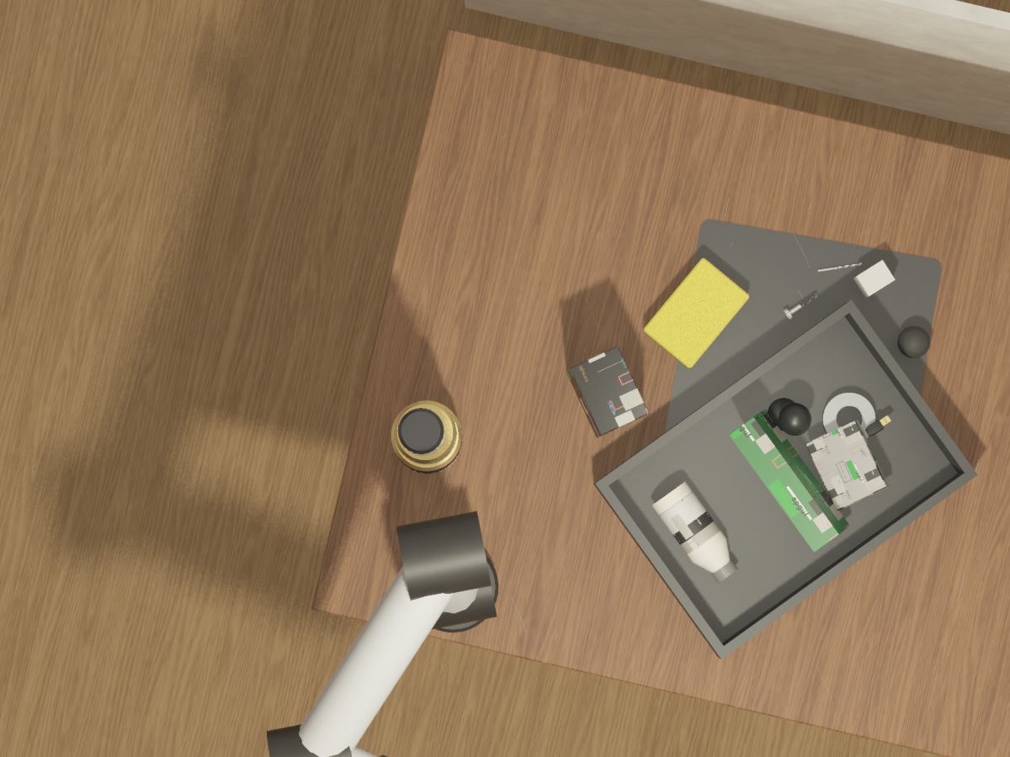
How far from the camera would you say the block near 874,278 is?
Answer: 16.5ft from the camera.
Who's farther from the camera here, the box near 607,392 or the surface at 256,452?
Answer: The surface at 256,452 is the farther one.
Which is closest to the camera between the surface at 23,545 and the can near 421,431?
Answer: The can near 421,431 sits closer.
